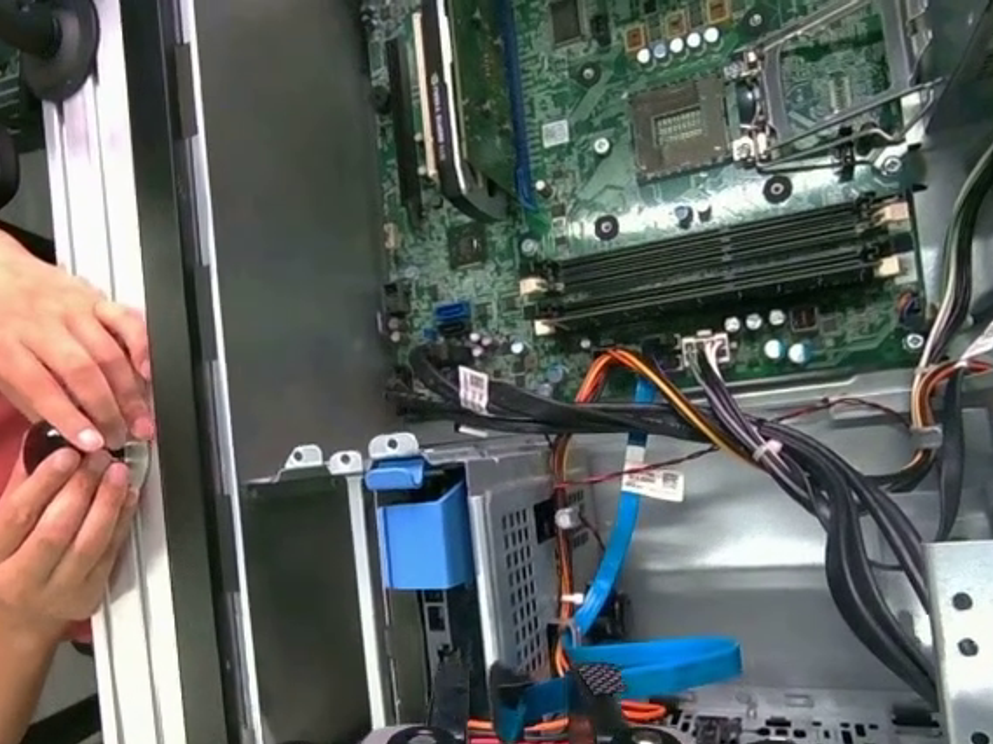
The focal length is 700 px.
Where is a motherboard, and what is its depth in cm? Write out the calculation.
Position in the image: (650, 175)
Edge pixels: (385, 203), (910, 176)
Span in the image = √((910 − 385)² + (203 − 176)²) = 526 px
Actual span ≈ 24.6 cm
Distance from the camera = focal length × actual span / span in the image = 700 × 24.6 / 526 = 32.7 cm
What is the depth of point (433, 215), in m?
0.365
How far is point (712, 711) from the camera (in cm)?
31.4
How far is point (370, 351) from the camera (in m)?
0.346
